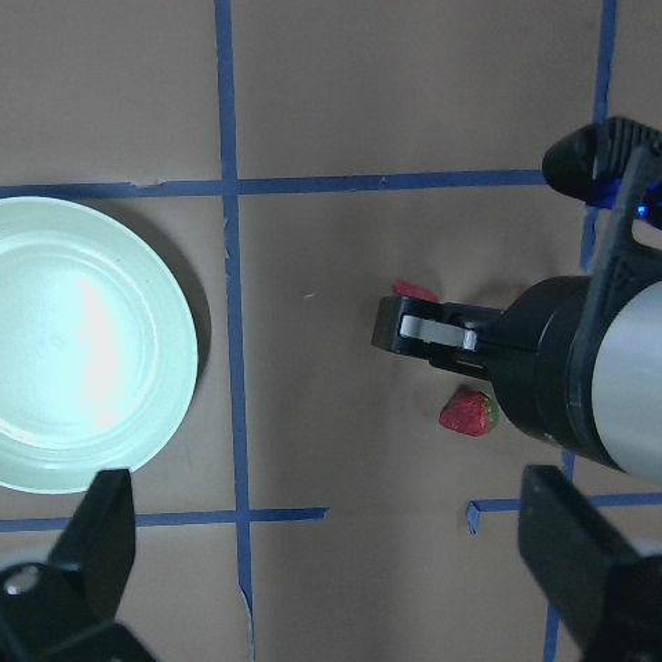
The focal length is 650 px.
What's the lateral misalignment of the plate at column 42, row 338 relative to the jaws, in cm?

17.9 centimetres to the left or so.

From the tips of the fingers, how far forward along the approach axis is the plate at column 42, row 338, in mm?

Looks like 275 millimetres.

